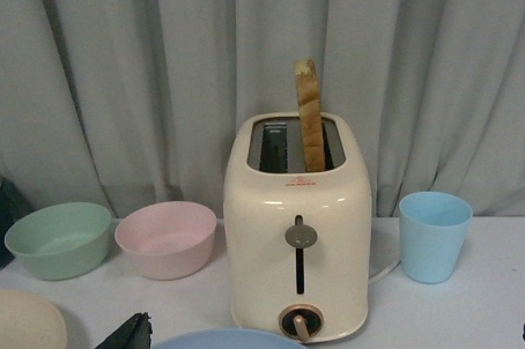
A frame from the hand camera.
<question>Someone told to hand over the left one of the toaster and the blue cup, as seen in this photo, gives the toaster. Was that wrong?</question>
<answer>no</answer>
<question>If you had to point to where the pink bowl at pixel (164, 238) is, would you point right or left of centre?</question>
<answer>left</answer>
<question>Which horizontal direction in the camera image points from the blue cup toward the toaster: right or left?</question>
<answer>left</answer>
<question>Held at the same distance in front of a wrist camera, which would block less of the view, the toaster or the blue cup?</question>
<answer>the blue cup</answer>
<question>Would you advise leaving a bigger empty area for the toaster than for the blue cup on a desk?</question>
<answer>yes</answer>
